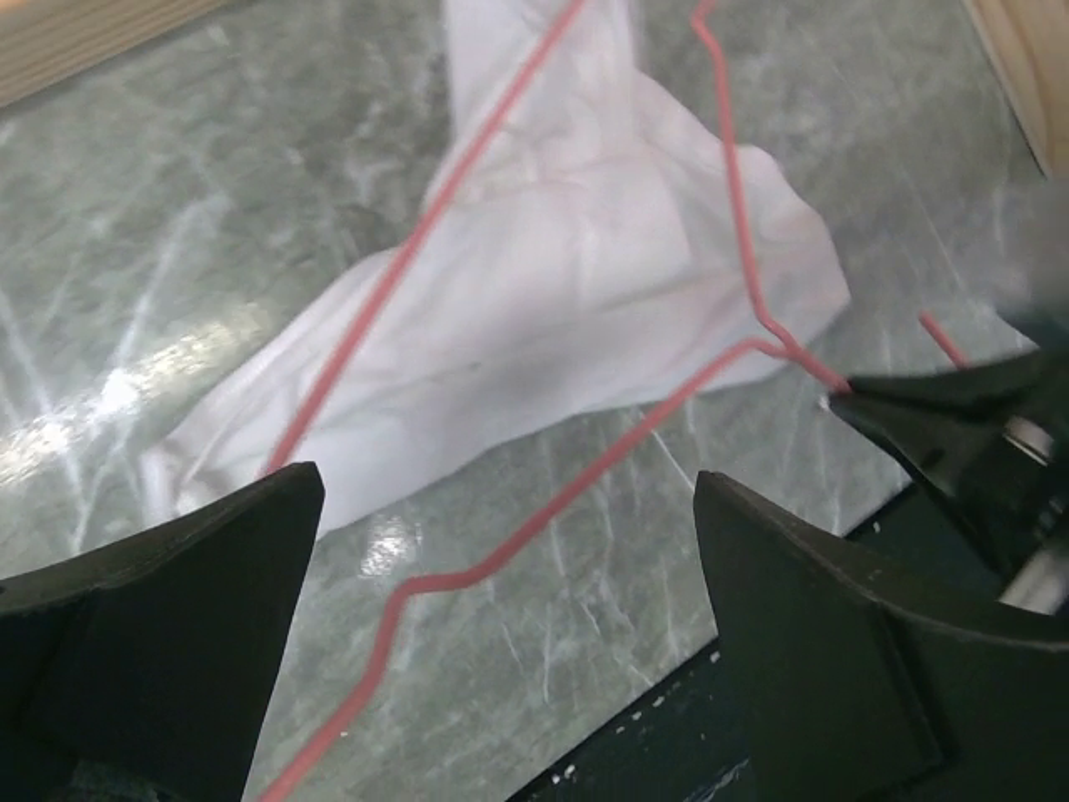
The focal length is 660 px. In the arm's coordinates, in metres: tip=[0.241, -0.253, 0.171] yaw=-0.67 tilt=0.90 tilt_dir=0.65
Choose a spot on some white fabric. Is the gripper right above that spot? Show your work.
White fabric: pixel (573, 288)
Where the gripper would land: (427, 439)
Error right in the image ≈ 0.062 m
Error up in the image ≈ 0.067 m
Image right, in the arm's axes = (cos(yaw), sin(yaw)) = (cos(-0.67), sin(-0.67)) = (0.784, -0.621)
Image up, in the arm's axes = (-sin(yaw), cos(yaw)) = (0.621, 0.784)
Move = error right * image right + error up * image up = 0.062 * (0.784, -0.621) + 0.067 * (0.621, 0.784) = (0.090, 0.014) m
Target = tip + move = (0.241, -0.253) + (0.090, 0.014) = (0.331, -0.239) m
Distance to move = sqrt(0.090^2 + 0.014^2) = 0.091 m
Lined up (within 0.02 m)? 0.091 >= 0.02, so no
